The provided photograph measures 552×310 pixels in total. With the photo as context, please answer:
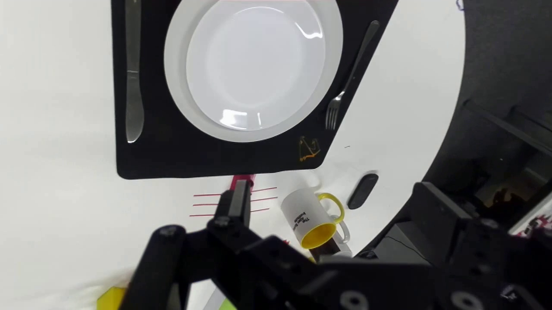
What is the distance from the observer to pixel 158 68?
0.35m

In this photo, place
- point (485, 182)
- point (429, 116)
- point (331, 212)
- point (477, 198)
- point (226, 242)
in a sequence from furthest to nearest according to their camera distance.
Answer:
point (485, 182) > point (477, 198) > point (331, 212) > point (429, 116) > point (226, 242)

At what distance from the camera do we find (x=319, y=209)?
594mm

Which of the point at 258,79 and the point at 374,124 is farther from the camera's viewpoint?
the point at 374,124

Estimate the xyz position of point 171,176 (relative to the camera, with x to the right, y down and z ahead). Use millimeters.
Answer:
(-157, 34, 463)

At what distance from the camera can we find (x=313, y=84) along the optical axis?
17.20 inches

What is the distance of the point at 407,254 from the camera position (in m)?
2.46

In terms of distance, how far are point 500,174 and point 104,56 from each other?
12.319 feet

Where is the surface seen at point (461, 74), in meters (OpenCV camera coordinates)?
(0.381, -0.161, 0.594)

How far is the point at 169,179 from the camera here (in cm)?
46.7

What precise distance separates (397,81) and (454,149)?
7.187 feet

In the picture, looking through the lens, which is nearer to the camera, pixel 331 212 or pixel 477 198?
pixel 331 212

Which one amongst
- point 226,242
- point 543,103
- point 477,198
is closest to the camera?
point 226,242

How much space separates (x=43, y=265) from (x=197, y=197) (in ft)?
0.86

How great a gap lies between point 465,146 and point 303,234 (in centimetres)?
237.0

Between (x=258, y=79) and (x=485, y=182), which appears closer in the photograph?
(x=258, y=79)

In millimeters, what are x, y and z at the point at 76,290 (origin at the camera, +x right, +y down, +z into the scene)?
(-359, 250, 543)

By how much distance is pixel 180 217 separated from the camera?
20.80 inches

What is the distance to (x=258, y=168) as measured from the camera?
0.53 meters

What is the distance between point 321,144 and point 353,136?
0.07 m

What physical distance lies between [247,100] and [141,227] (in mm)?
293

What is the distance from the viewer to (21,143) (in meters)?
0.35

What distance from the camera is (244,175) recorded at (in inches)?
20.79
